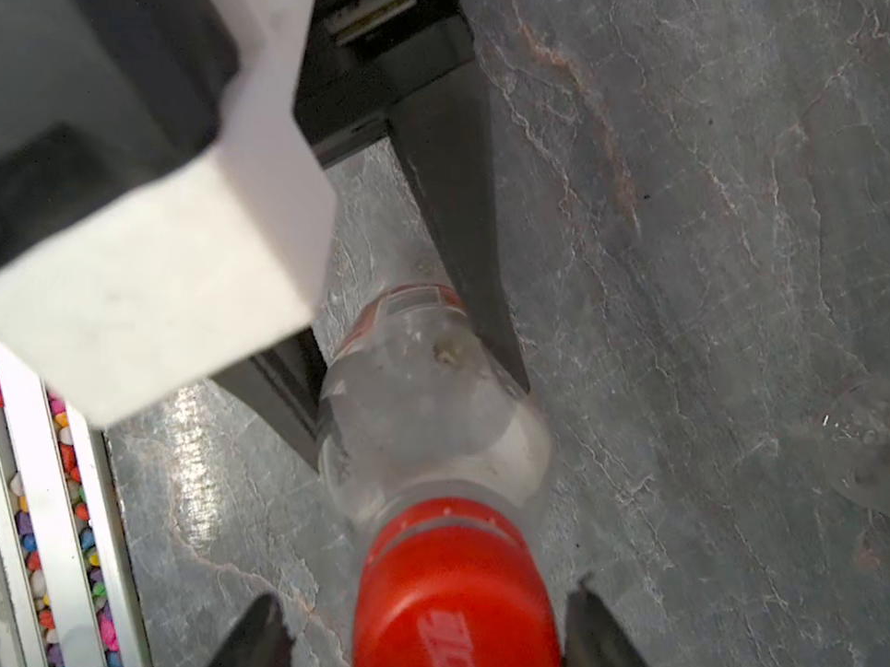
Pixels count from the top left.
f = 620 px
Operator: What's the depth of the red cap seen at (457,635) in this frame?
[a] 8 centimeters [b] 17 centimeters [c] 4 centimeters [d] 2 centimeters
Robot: [a] 8 centimeters
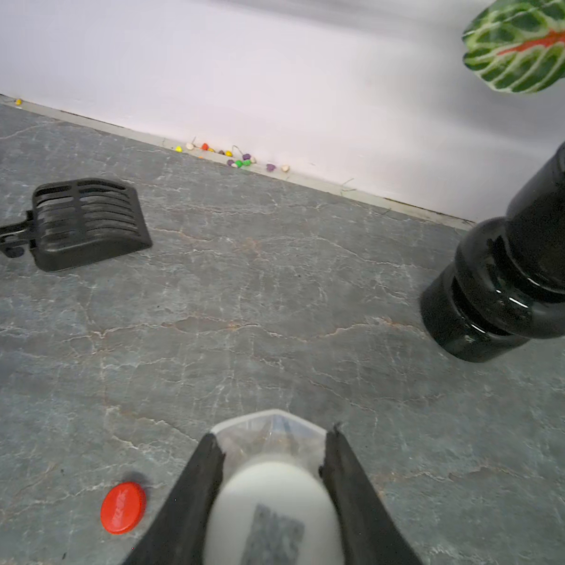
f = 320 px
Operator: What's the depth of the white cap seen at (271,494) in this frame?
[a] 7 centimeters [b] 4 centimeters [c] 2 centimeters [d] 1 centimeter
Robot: [a] 7 centimeters
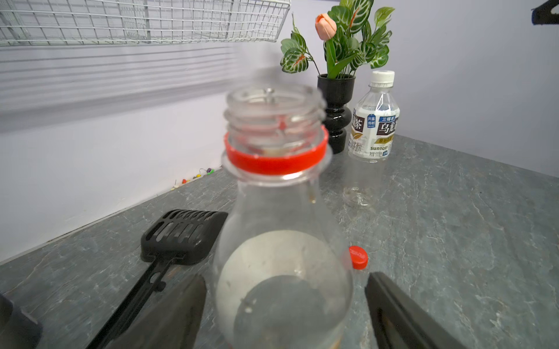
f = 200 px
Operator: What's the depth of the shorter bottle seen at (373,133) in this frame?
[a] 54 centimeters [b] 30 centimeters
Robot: [b] 30 centimeters
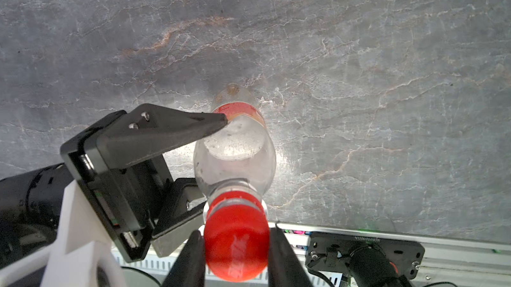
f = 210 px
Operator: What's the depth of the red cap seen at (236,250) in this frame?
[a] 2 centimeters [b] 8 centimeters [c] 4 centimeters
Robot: [b] 8 centimeters
